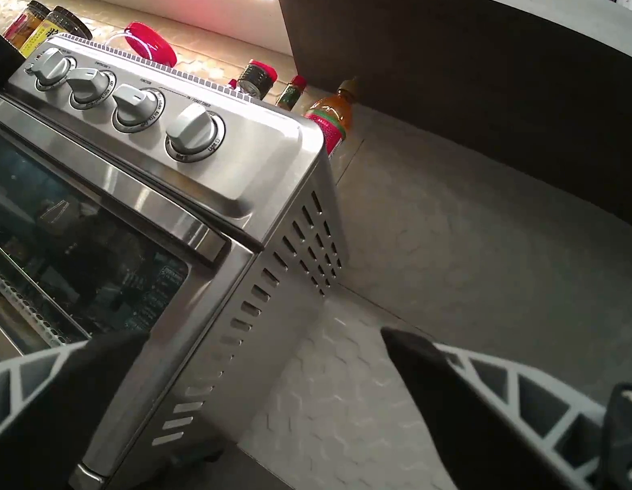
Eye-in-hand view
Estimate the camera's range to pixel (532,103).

20.3 inches.

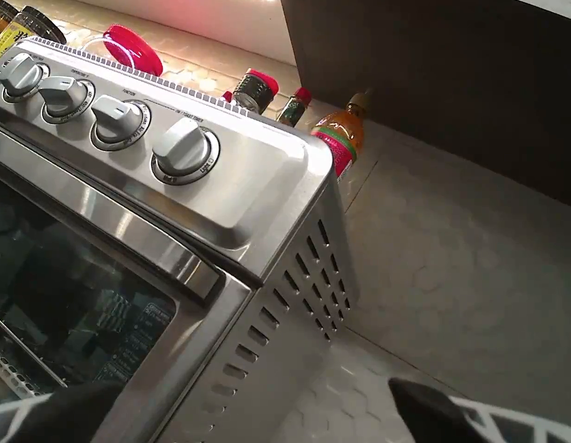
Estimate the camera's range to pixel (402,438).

21.9 inches.

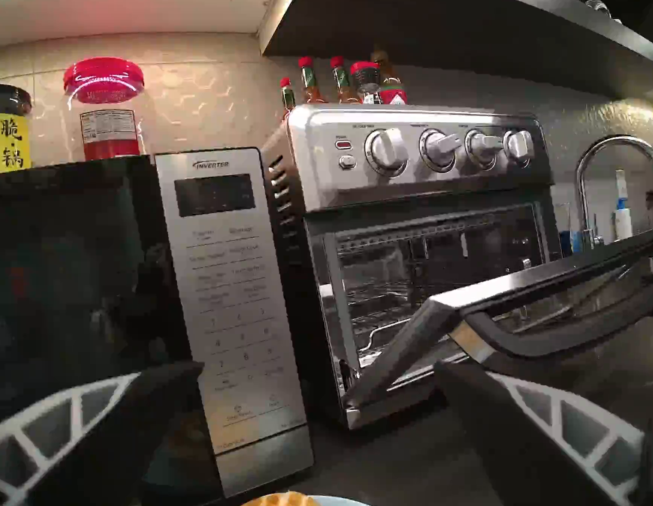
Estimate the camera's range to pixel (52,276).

9.5 inches.

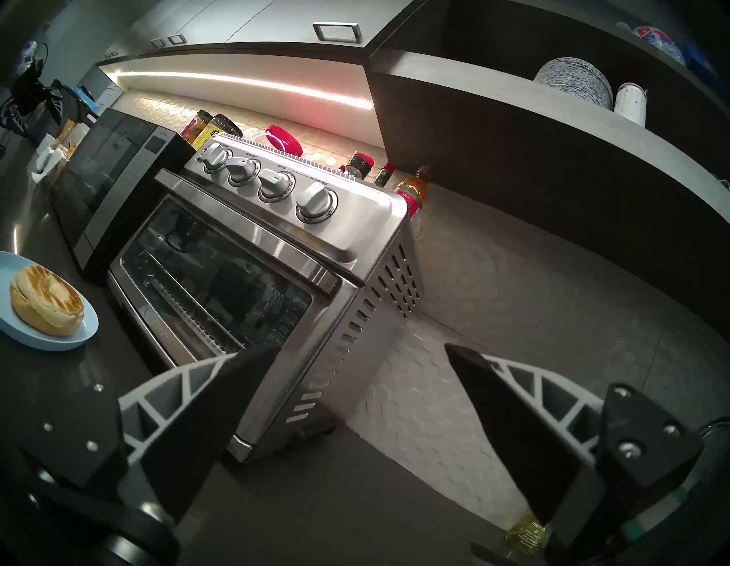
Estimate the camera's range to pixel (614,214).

17.3 inches.

